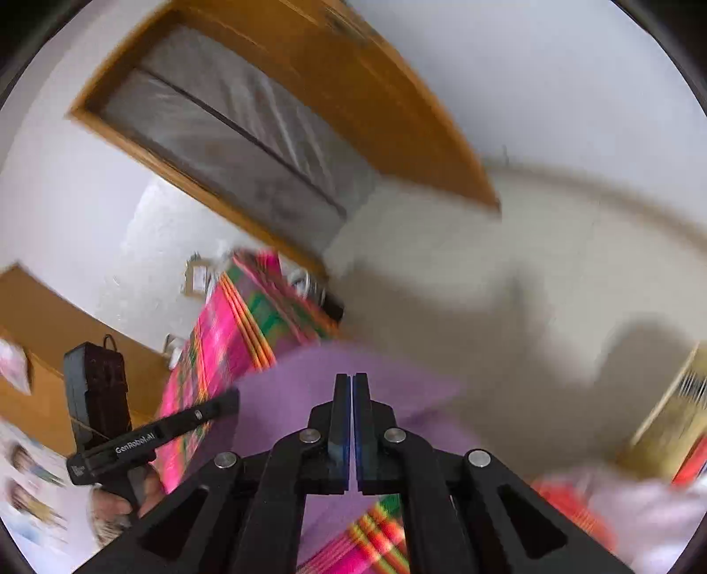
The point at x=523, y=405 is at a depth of 0.615 m.
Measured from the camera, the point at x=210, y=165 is 1.310 m away.
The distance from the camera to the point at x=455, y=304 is 0.950 m.
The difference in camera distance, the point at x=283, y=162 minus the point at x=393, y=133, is 0.482 m.
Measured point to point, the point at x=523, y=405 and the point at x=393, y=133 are 1.174 m apart.
